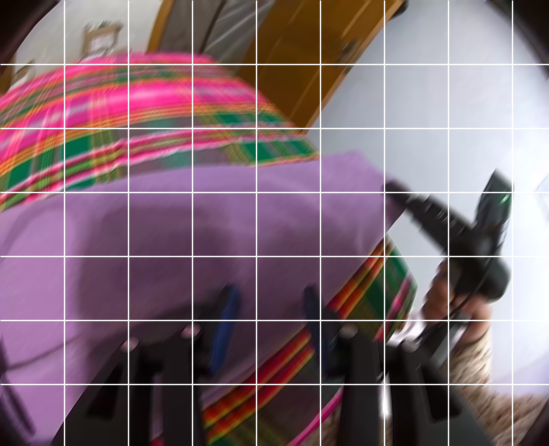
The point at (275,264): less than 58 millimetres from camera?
nope
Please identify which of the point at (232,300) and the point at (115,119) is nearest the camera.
the point at (232,300)
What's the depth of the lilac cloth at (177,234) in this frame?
approximately 120 millimetres
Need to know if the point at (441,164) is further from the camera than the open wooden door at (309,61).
nope
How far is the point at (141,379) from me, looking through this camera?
approximately 51 millimetres
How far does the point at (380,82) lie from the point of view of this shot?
approximately 777 millimetres
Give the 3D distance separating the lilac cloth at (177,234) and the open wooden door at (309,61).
approximately 1220 millimetres
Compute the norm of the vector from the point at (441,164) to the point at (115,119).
approximately 1137 millimetres
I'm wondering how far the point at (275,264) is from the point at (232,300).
approximately 48 millimetres
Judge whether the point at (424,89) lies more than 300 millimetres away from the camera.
yep
